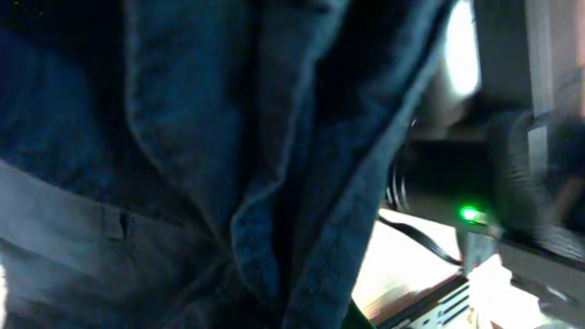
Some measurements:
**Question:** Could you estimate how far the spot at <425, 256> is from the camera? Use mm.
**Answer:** ~476 millimeters

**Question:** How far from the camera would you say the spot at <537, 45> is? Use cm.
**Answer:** ~9.6 centimeters

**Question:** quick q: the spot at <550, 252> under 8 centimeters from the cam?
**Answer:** no

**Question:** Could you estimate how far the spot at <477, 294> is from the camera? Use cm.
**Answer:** ~56.3 centimeters

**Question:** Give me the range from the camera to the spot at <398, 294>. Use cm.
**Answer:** ~45.2 centimeters

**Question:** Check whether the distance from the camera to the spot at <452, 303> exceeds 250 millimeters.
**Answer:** yes

